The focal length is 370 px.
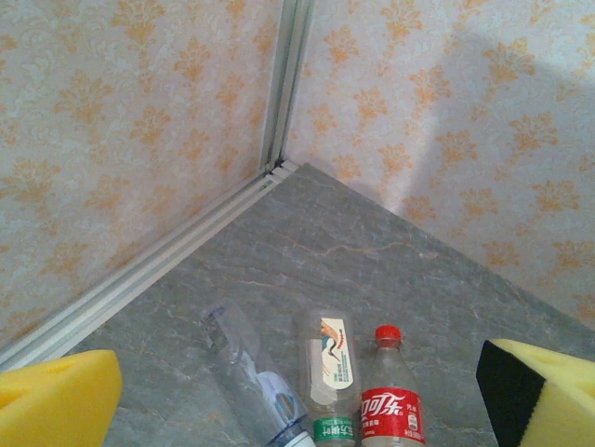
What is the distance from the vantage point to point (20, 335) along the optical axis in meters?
0.444

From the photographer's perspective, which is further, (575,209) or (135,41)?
(575,209)

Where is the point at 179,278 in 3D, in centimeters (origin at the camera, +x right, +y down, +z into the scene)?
(-14.9, 7.2, 48.2)

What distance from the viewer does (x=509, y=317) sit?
21.07 inches

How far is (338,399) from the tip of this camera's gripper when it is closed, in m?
0.313

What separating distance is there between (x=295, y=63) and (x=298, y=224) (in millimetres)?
253

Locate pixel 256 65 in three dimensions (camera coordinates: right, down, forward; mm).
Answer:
(-55, -235, 541)

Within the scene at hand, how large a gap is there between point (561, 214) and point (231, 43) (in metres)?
0.494

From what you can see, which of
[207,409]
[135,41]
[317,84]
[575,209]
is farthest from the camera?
[317,84]

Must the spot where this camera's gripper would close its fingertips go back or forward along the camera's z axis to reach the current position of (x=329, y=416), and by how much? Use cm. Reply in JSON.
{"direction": "forward", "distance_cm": 26.6}

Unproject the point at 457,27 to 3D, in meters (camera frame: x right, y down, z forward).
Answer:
(0.201, -0.239, 0.441)

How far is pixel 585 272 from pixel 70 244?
68.2cm

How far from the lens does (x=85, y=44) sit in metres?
0.321

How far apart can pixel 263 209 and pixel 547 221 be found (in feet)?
1.350

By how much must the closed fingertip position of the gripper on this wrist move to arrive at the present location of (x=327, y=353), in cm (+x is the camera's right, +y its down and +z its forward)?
(3.6, 10.2, 29.3)

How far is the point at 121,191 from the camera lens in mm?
454

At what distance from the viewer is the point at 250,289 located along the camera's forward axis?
49.1cm

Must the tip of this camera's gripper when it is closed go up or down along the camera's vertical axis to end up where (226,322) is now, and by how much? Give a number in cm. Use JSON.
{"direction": "down", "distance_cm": 7.2}

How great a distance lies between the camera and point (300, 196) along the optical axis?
630 mm

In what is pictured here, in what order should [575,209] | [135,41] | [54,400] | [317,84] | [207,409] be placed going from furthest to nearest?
[317,84] → [575,209] → [207,409] → [135,41] → [54,400]

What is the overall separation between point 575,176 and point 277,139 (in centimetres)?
45.1

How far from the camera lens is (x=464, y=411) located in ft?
1.409

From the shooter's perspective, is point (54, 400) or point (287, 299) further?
point (287, 299)

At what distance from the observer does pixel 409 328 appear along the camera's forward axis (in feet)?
1.617

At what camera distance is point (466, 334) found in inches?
19.76

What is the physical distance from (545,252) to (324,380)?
15.26 inches
